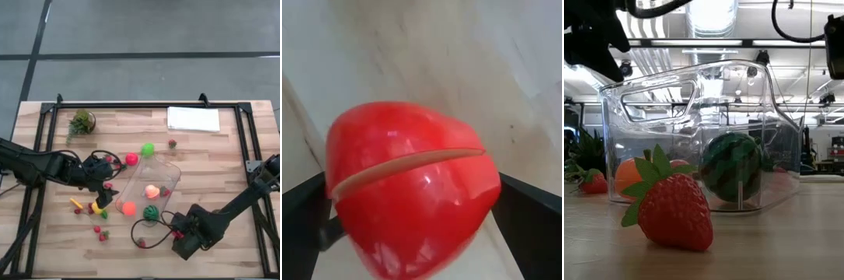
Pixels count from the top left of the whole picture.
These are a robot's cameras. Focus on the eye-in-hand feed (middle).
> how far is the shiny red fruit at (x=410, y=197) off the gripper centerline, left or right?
6 mm left
